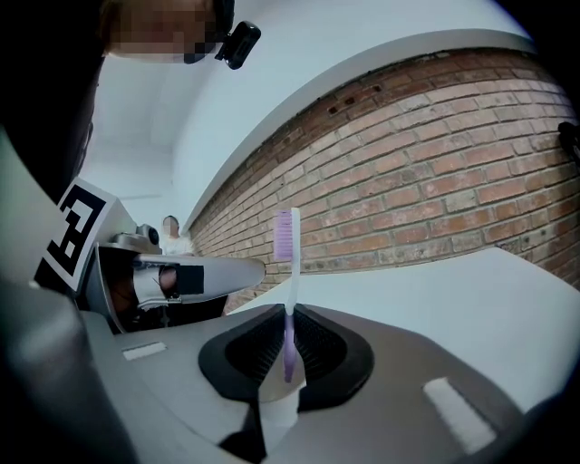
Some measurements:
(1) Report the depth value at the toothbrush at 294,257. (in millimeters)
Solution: 101 millimeters
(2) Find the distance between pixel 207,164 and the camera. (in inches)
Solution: 32.2 inches
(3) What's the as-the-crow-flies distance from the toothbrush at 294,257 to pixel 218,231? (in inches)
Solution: 47.3 inches
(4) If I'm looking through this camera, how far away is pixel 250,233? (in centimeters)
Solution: 82.0 centimeters
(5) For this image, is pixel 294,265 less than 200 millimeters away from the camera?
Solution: Yes
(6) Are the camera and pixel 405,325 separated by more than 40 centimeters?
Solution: No
